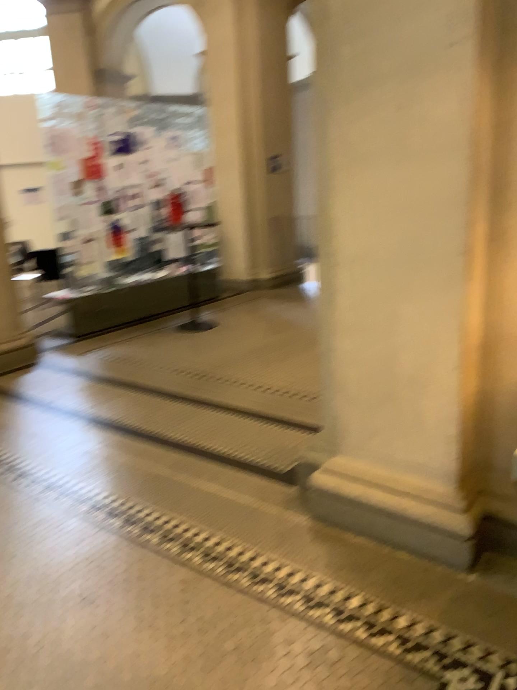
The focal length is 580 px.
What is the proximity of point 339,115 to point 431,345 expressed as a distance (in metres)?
0.92

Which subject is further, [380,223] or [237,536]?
[237,536]

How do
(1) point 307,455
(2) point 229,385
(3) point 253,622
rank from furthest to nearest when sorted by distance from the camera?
1. (2) point 229,385
2. (1) point 307,455
3. (3) point 253,622

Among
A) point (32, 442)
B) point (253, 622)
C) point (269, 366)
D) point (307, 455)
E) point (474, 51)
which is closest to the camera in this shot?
point (474, 51)

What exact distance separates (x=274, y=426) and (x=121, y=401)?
1.27 metres

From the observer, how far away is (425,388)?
2213 millimetres

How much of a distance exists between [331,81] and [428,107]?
0.40 meters

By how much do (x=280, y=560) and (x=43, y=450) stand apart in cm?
181

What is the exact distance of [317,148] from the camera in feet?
7.40

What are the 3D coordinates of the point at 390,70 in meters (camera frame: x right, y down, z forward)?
(0.45, -0.94, 1.99)

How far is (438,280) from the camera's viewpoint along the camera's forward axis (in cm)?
207

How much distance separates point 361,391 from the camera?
7.82 feet

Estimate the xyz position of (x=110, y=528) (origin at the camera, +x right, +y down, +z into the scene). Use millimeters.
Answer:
(-684, 849, 2643)

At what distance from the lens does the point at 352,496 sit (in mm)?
2432

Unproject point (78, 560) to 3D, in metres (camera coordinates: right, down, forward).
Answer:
(-0.76, 0.92, 2.43)

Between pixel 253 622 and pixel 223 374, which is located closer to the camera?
pixel 253 622

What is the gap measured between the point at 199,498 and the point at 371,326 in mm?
1254

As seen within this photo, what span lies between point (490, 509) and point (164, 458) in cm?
178

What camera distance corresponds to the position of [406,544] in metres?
2.34

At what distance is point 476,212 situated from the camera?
2.07 meters

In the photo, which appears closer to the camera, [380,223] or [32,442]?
[380,223]

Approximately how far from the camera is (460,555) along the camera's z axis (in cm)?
221

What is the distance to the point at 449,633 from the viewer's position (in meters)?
1.93
